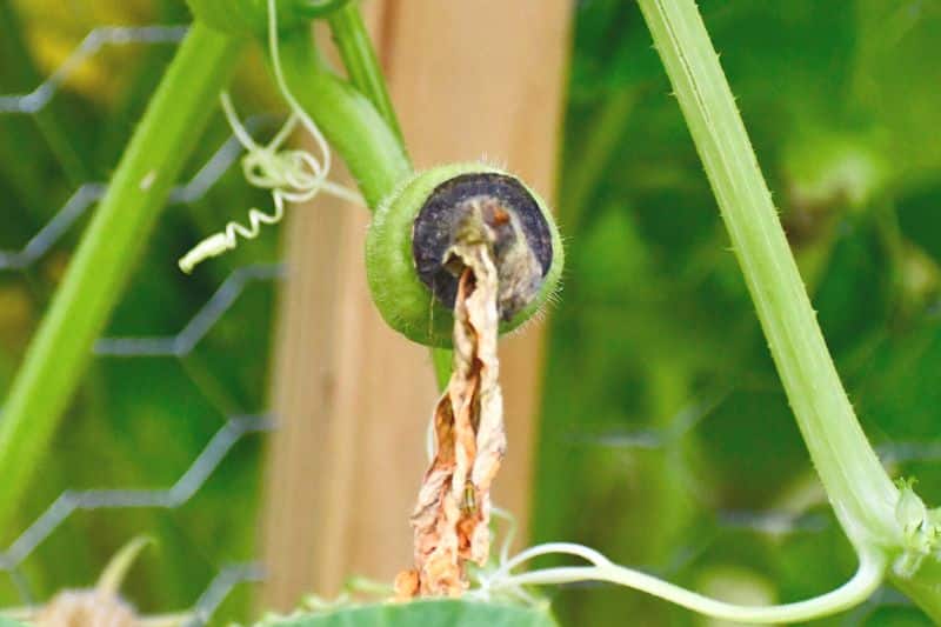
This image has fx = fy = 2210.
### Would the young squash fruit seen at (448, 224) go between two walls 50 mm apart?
yes

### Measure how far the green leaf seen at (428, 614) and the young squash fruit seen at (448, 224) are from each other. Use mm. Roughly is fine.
roughly 55 mm

